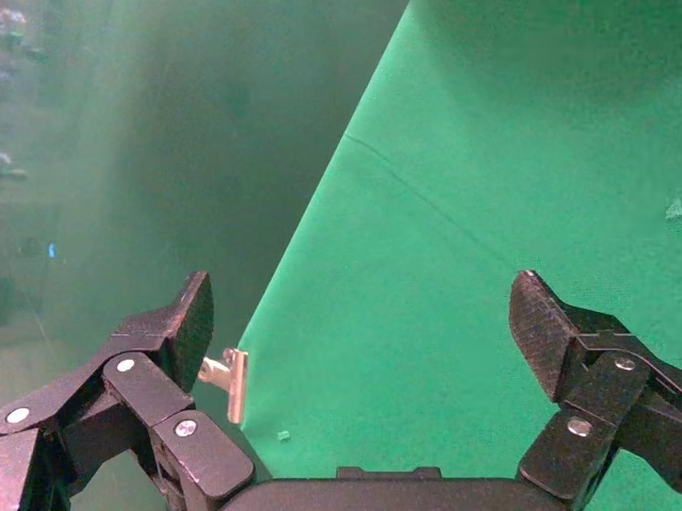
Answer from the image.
> Along the viewing direction, how far away is the metal clip @ (232, 384)?
18 inches
> need distance the metal clip @ (232, 384) to the point at (569, 276)
13 inches
> Relative to the point at (418, 353), how far back does the point at (92, 262) sit?
13 inches
> Can you tell how far the point at (569, 276) is from the camera?
10 inches
> How much distance lies between the point at (92, 262) and the point at (499, 136), point to point?
23 inches
